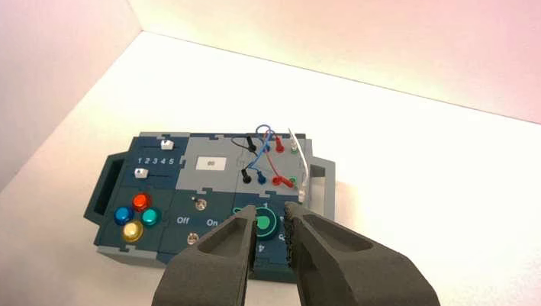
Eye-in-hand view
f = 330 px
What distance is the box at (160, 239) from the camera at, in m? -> 0.480 meters.
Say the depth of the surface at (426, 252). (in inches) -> 19.3 inches.
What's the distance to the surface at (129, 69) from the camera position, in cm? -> 81.7 centimeters.
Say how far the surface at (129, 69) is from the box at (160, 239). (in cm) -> 52.1 centimeters.
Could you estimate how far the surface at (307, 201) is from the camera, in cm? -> 48.6 centimeters.
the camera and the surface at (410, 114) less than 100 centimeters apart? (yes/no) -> Yes.
